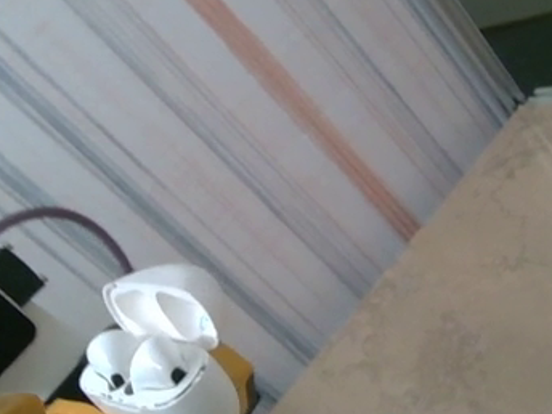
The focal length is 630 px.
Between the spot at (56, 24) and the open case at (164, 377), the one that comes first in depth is the open case at (164, 377).
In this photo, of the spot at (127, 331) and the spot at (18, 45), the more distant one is the spot at (18, 45).
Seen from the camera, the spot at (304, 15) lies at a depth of 81.8 centimeters.
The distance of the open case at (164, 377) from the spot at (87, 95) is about 62.8 centimeters.
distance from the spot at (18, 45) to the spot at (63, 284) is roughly 26.6 centimeters
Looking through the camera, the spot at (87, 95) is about 74.3 centimeters away.
